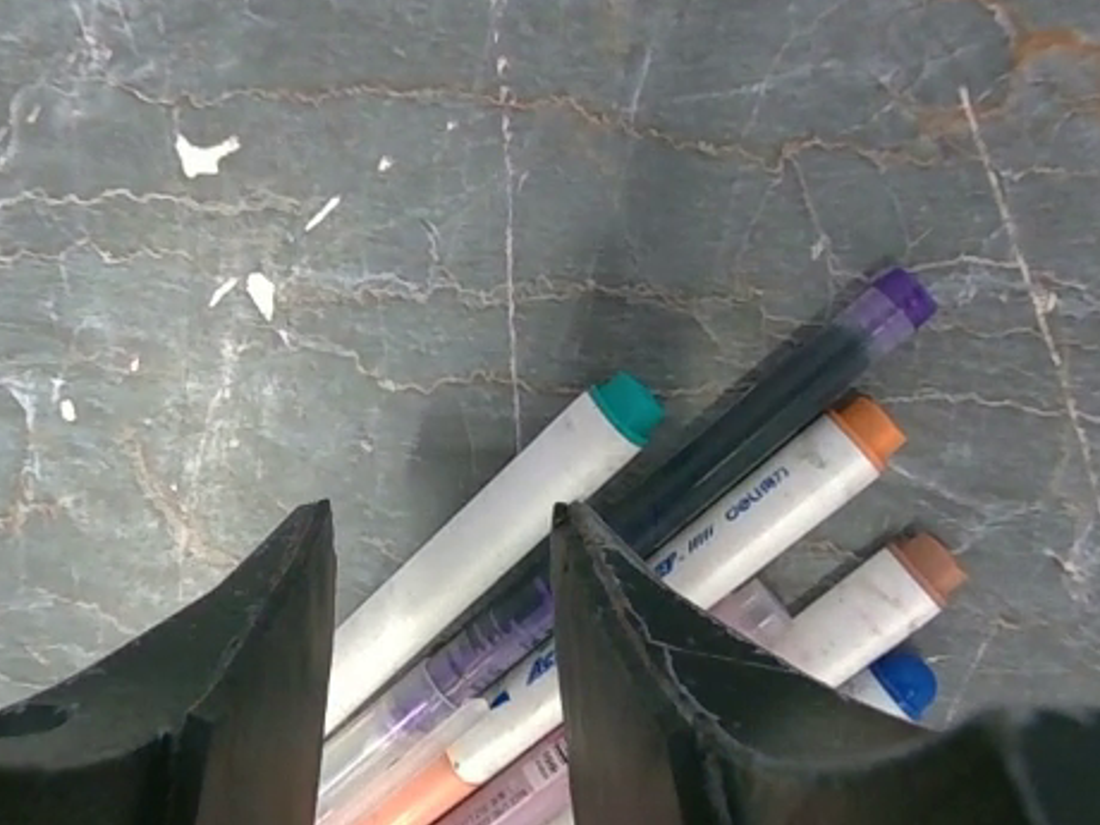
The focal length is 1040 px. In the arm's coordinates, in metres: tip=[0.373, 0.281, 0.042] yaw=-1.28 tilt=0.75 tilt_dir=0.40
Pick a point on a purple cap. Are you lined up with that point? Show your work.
Purple cap: pixel (900, 285)
Going straight down, the gripper lands at: (462, 479)
Offset right in the image: about 0.070 m
Offset up in the image: about 0.033 m
Image right, in the arm's axes = (cos(yaw), sin(yaw)) = (cos(-1.28), sin(-1.28)) = (0.287, -0.958)
Image up, in the arm's axes = (-sin(yaw), cos(yaw)) = (0.958, 0.287)
Move = offset right * image right + offset up * image up = 0.070 * (0.287, -0.958) + 0.033 * (0.958, 0.287) = (0.052, -0.058) m
New position = tip + move = (0.373, 0.281) + (0.052, -0.058) = (0.425, 0.223) m
Distance to move = sqrt(0.052^2 + (-0.058)^2) = 0.078 m
Lined up (within 0.02 m)? 0.078 >= 0.02, so no
